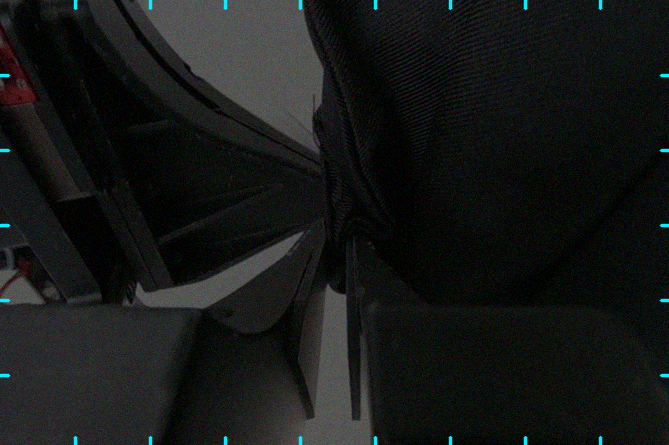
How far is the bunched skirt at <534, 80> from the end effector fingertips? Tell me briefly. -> 8 centimeters in a straight line.
